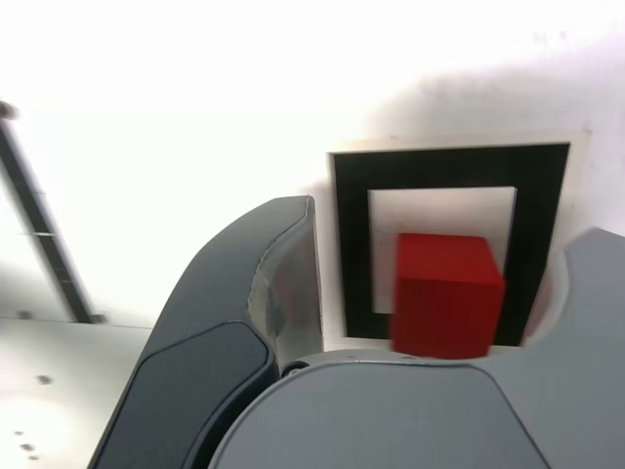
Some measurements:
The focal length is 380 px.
Estimate the real-world distance between the spot at pixel column 144, row 387 and the spot at pixel column 496, row 268.
[a] 27.7 cm [b] 13.7 cm
[b] 13.7 cm

The spot at pixel column 326, row 83 — depth?
[a] 4.0 cm [b] 15.9 cm [c] 8.0 cm
[b] 15.9 cm

From the spot at pixel column 490, row 317, how far is the spot at pixel column 232, row 54?
[a] 15.1 cm [b] 10.6 cm
[a] 15.1 cm

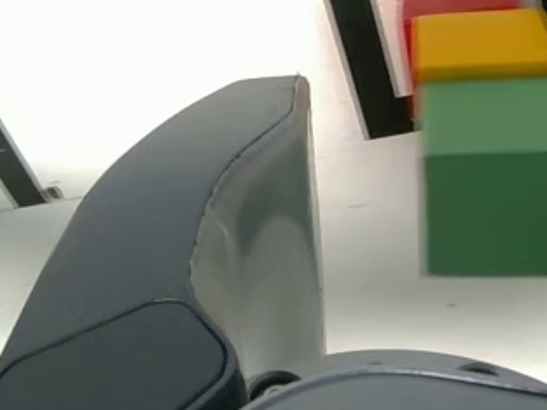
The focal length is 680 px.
Estimate the real-world distance between the spot at pixel column 395, row 231 and the spot at pixel column 460, row 110.
[a] 34.8 cm [b] 15.8 cm
[b] 15.8 cm

The spot at pixel column 395, row 231 — depth?
[a] 33.1 cm [b] 57.5 cm [c] 173.0 cm [d] 99.7 cm
[a] 33.1 cm

From the spot at pixel column 200, row 6, how far is the spot at pixel column 500, row 121?
[a] 8.9 cm [b] 15.1 cm
[b] 15.1 cm

